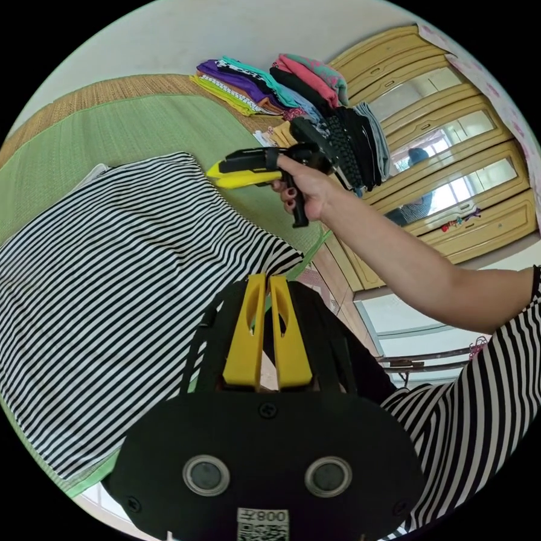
[request] Is it more than 100 millimeters from the camera to the spot at x=174, y=334?
Options: Yes | No
[reply] Yes
[request] Is the spot at x=171, y=229 less than 270 millimeters out from the lens?
Options: No | Yes
[reply] Yes
[request] Which has the lower depth value, the spot at x=165, y=302 or the spot at x=213, y=345?
Options: the spot at x=165, y=302 | the spot at x=213, y=345
[reply] the spot at x=213, y=345
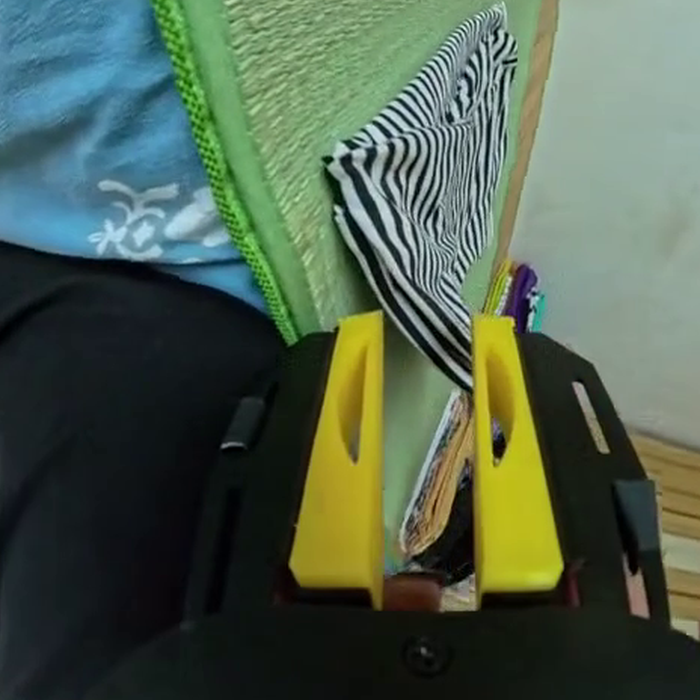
[request] Is it more than 330 millimeters from the camera to the spot at x=221, y=350?
Options: No | Yes
[reply] No
[request] Is the spot at x=362, y=214 less than 230 millimeters out from the lens?
Options: Yes | No
[reply] Yes
[request] Which has the lower depth value, the spot at x=672, y=240 or the spot at x=282, y=560?
Options: the spot at x=672, y=240 | the spot at x=282, y=560
[reply] the spot at x=282, y=560
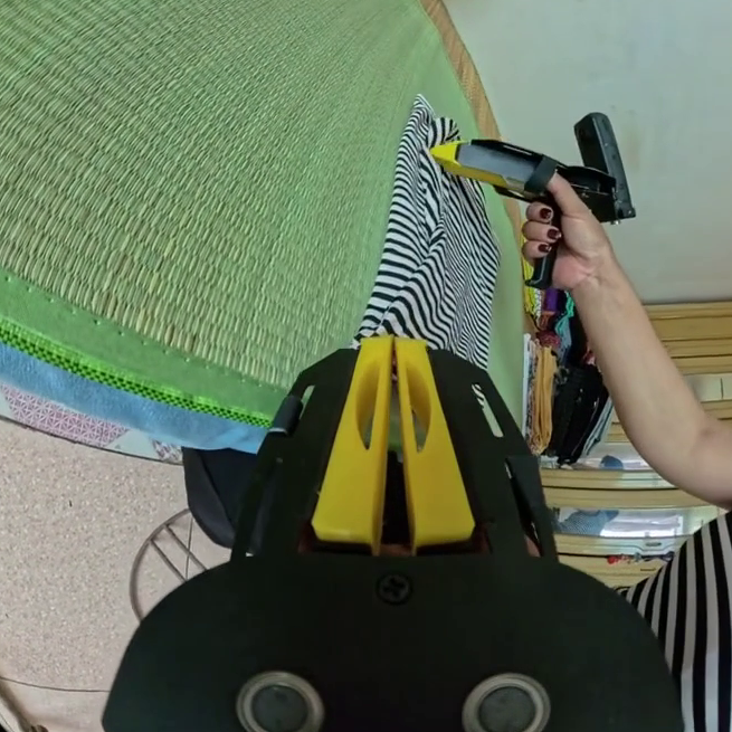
[request] Is it more than 100 millimeters from the camera to the spot at x=464, y=486?
Options: No | Yes
[reply] No
[request] Is the spot at x=250, y=131 less than 60 millimeters out from the lens?
Options: No | Yes
[reply] No
[request] Which has the lower depth value, the spot at x=576, y=398 or the spot at x=153, y=465?
Options: the spot at x=576, y=398 | the spot at x=153, y=465
[reply] the spot at x=153, y=465
